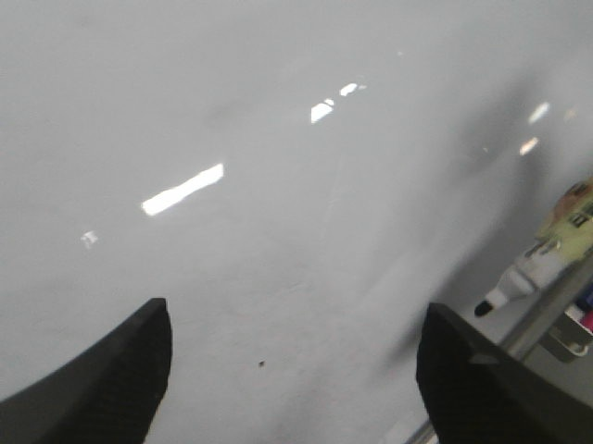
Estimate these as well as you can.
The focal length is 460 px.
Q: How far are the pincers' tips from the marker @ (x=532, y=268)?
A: 13.0 cm
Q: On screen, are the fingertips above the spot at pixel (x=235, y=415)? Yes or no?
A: Yes
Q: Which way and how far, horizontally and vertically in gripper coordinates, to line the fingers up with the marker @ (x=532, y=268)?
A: Right: 10.2 cm, down: 2.4 cm
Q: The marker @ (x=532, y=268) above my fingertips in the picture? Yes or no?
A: Yes
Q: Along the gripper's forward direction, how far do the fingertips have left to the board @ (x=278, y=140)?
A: 11.9 cm
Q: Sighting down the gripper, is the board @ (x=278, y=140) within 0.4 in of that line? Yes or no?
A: No
